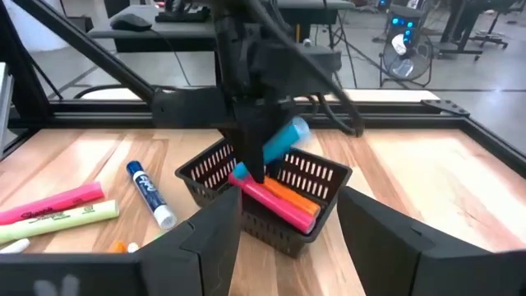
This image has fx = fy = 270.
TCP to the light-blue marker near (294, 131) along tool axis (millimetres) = 144
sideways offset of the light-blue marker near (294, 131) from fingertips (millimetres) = right by 18
